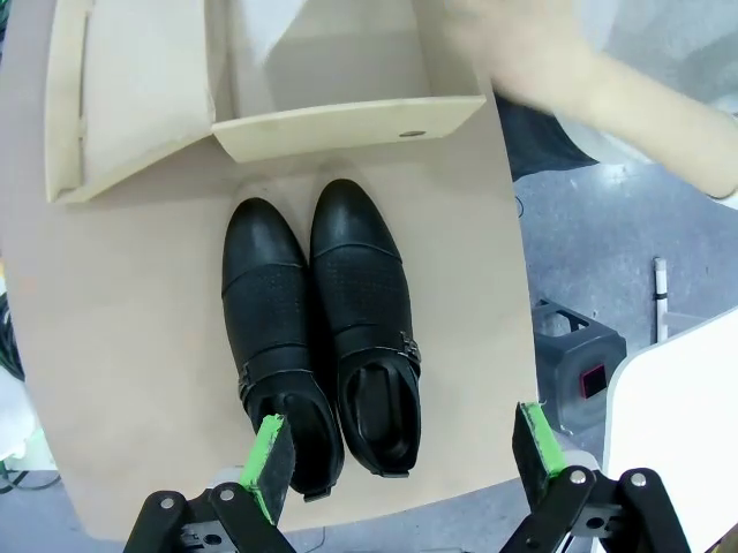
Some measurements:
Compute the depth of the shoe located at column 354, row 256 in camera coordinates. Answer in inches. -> 14.1 in.
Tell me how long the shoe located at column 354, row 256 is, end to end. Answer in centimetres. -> 26.7 cm.
